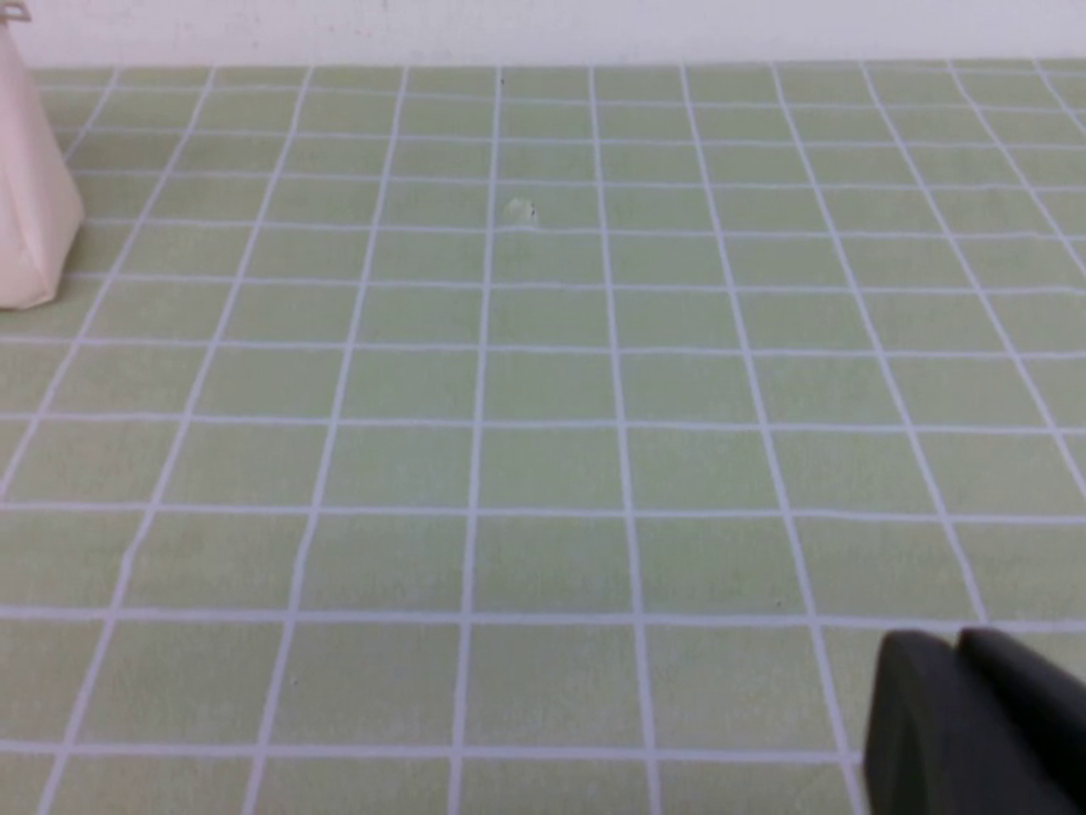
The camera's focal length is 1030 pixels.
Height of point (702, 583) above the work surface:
0 mm
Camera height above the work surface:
254 mm
